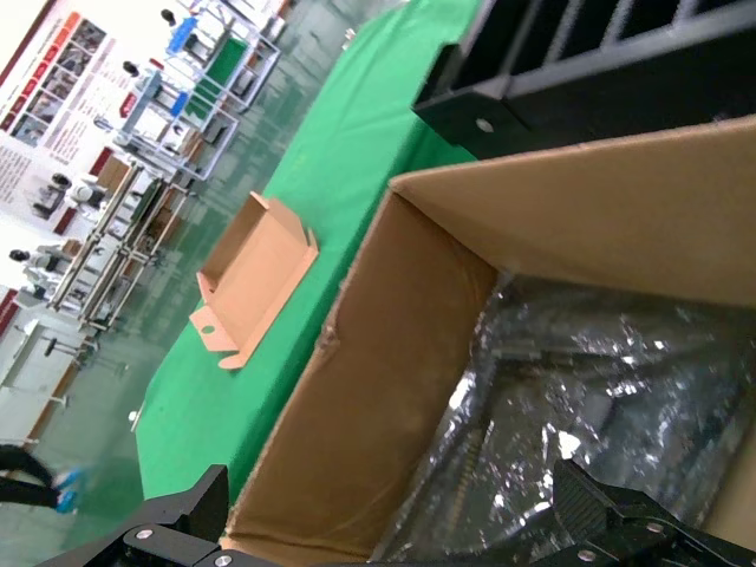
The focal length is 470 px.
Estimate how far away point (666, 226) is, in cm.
21.5
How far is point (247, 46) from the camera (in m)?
6.572
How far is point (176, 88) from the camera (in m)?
6.415
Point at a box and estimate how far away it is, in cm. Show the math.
Pixel: (264, 254)
Endpoints: (204, 344), (291, 213)
Span in the image = √((291 − 204)² + (344 − 213)²) = 157 px
Actual span ≈ 29.2 cm
Depth = focal length × actual span / span in the image = 470 × 29.2 / 157 = 87.4 cm
